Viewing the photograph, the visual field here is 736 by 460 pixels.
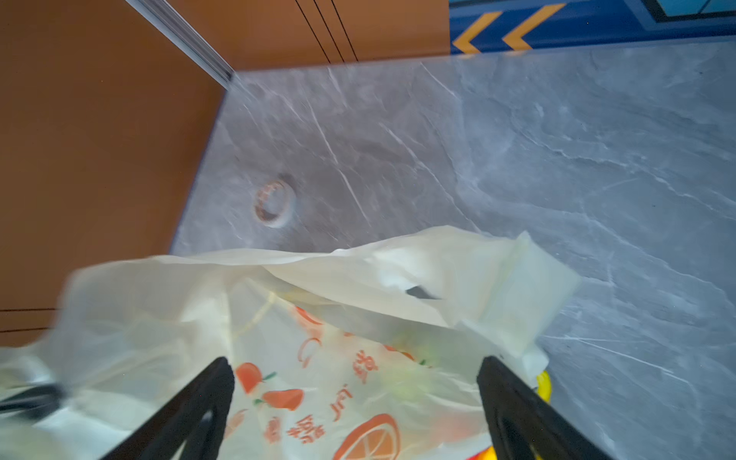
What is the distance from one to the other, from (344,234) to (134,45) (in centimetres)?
60.2

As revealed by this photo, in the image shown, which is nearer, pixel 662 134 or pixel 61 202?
pixel 662 134

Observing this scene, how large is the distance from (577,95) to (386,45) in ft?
1.142

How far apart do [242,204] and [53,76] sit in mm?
375

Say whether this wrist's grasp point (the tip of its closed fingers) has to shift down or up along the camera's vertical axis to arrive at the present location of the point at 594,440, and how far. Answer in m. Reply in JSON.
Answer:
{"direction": "down", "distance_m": 0.186}

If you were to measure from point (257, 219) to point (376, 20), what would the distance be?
429 millimetres

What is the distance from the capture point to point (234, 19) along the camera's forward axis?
568 mm

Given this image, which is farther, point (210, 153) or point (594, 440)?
point (210, 153)

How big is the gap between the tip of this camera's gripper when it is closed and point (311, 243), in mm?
414

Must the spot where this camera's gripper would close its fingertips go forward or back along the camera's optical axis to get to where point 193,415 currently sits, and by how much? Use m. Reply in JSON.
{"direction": "back", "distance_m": 0.021}

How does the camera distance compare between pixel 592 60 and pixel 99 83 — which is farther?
pixel 99 83

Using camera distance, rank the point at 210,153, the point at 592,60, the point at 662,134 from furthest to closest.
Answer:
the point at 210,153
the point at 592,60
the point at 662,134

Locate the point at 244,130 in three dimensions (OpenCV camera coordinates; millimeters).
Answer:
(-283, -214, 641)

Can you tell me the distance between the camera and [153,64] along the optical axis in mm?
595

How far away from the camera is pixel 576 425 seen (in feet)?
1.010

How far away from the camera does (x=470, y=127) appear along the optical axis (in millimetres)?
439

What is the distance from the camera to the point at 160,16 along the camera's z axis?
58.1 centimetres

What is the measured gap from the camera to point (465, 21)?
442mm

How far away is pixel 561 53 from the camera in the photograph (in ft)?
1.358

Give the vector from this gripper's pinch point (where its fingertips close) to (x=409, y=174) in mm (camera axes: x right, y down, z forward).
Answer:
(90, -131, 365)

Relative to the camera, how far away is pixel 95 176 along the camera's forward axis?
0.536 metres

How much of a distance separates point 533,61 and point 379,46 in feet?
0.933

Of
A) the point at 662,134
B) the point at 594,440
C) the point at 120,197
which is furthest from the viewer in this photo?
the point at 120,197

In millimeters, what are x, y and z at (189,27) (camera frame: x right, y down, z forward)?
(-408, -442, 623)

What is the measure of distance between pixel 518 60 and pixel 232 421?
617 mm

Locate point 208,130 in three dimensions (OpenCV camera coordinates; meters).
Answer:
(-0.427, -0.244, 0.733)

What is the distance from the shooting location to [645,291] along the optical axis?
314 mm
